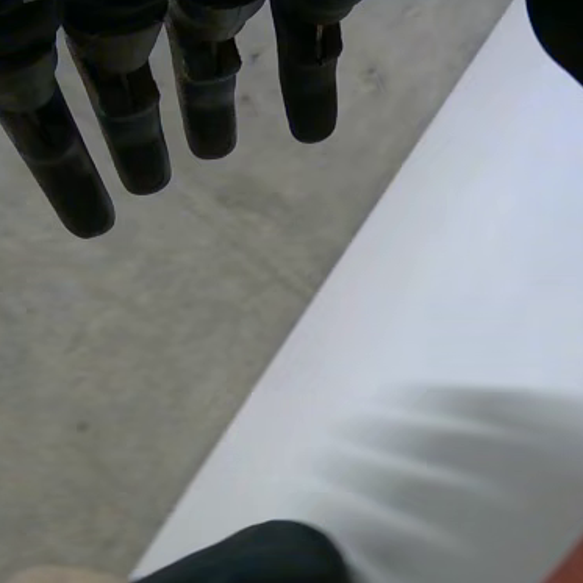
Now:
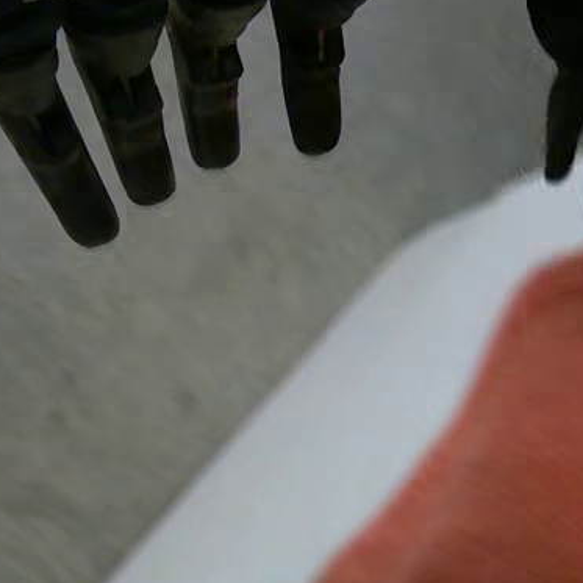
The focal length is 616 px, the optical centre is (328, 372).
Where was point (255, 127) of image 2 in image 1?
out of view
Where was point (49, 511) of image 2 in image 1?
[259, 203]
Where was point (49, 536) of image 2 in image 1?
[264, 229]
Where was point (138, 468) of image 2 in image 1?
[338, 155]
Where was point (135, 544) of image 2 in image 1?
[348, 237]
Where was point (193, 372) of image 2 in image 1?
[378, 44]
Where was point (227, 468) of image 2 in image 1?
[437, 139]
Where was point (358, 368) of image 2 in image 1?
out of view
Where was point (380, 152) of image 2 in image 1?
out of view
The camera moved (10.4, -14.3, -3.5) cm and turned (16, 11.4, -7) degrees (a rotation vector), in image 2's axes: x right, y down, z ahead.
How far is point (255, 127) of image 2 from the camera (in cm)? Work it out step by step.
In image 1: out of view, so can't triangulate
Depth ≈ 79.7 cm
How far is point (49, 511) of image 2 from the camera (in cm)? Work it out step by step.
In image 1: (259, 203)
Lens distortion: small
Corrected for the turn = (259, 203) rotated by (-16, -11.4, 7) degrees = (146, 361)
Parallax in y = 361 − 511 = -150 px
Pixels from centre = 361 − 372 = -11 px
Depth = (focal length × move down − pixels from centre × move ahead) ÷ parallax = (616 × (-14.3) − (-11) × (-3.5)) ÷ (-150) = (-8808.8 − 38.5) ÷ (-150) = -8847.3 ÷ (-150) = 59.0 cm
